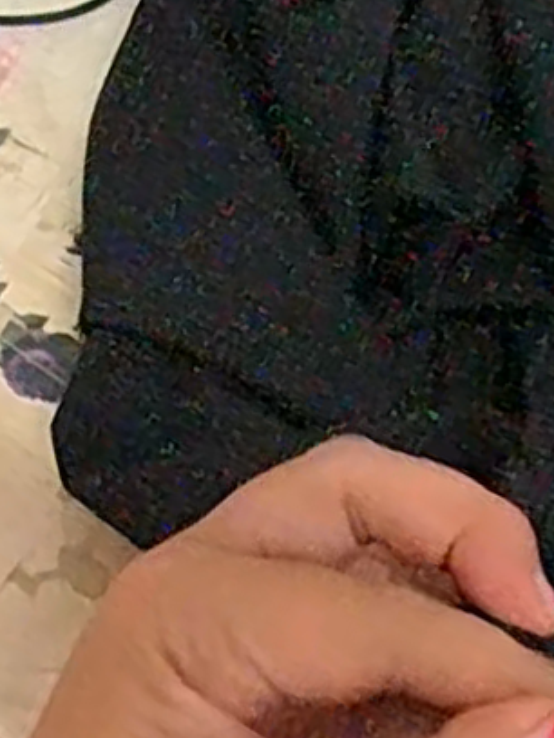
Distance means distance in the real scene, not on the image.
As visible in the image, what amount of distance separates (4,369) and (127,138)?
0.277 ft

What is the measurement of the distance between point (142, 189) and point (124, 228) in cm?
1.6

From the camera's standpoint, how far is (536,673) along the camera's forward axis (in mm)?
189

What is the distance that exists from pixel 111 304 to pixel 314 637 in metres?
0.173

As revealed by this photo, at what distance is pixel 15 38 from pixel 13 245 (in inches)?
3.66

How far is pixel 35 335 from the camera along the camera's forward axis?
0.371 m

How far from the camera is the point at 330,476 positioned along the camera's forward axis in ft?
0.691

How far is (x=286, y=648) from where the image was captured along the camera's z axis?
0.625 feet

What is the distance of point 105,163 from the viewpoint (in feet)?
1.214

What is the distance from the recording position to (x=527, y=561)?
19.9cm

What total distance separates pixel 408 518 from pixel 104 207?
18.6 centimetres

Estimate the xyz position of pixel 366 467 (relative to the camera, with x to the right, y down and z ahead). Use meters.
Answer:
(0.015, 0.017, 0.209)

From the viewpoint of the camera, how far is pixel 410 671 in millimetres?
188

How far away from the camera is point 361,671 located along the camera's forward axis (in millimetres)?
189

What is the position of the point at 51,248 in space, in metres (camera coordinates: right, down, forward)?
(-0.076, -0.040, 0.386)

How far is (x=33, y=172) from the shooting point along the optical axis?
399mm

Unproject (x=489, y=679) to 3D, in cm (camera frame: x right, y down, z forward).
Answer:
(3.1, 4.6, 18.8)
